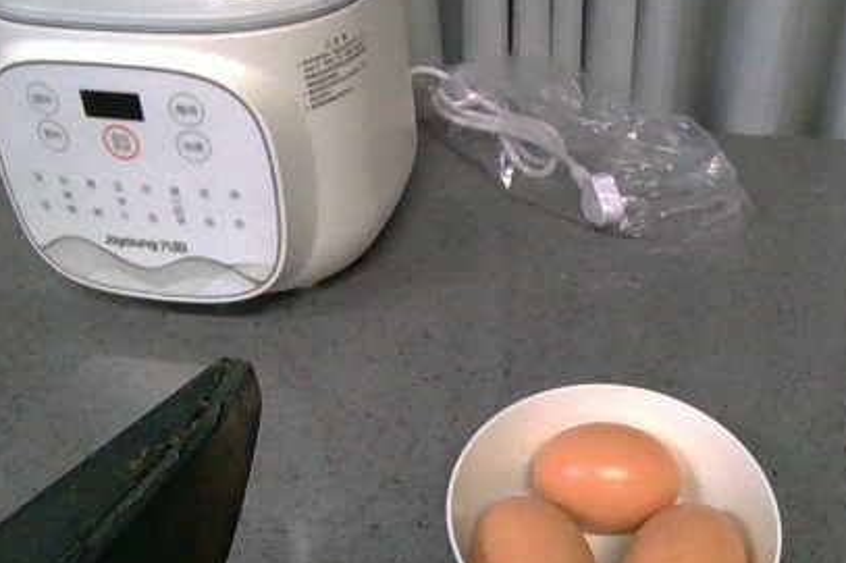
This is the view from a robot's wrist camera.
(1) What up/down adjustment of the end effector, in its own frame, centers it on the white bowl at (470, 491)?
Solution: down: 18.4 centimeters
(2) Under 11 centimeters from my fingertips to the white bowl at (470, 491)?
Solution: no
